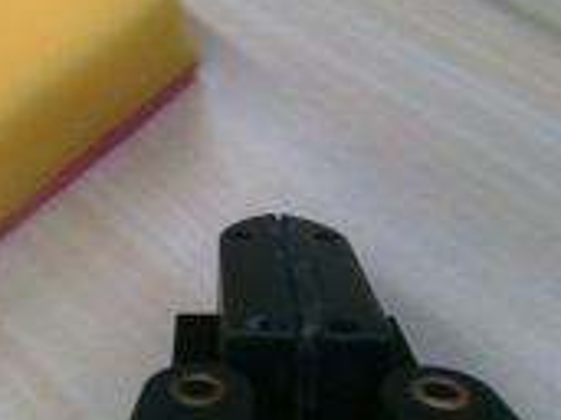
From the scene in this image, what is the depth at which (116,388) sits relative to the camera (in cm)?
12.3

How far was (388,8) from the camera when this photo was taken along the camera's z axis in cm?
15.7

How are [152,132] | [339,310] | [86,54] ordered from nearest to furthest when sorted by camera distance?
[339,310], [86,54], [152,132]

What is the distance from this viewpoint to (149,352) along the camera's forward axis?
0.125 metres

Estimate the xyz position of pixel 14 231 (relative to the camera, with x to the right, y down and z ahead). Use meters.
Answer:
(-0.052, 0.004, 0.134)

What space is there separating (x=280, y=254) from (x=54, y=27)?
0.060 meters

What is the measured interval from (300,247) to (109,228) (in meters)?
0.054

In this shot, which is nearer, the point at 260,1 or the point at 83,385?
the point at 83,385

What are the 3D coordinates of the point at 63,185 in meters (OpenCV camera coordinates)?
(-0.043, -0.005, 0.138)

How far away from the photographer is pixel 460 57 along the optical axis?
15.2cm

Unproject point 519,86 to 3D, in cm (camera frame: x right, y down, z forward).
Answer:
(4.8, -2.5, 15.0)

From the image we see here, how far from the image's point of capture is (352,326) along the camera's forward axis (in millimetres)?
77

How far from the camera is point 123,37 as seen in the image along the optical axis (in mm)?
123

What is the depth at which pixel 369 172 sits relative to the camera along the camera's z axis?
141 millimetres

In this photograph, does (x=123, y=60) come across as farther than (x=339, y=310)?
Yes

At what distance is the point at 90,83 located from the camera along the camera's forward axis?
12.4 cm

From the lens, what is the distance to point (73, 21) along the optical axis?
120 millimetres

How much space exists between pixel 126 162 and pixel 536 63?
86 mm

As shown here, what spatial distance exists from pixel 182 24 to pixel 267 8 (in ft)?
0.095

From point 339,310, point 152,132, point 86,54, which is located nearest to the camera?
point 339,310

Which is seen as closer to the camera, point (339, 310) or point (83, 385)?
point (339, 310)

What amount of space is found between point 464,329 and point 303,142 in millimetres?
47
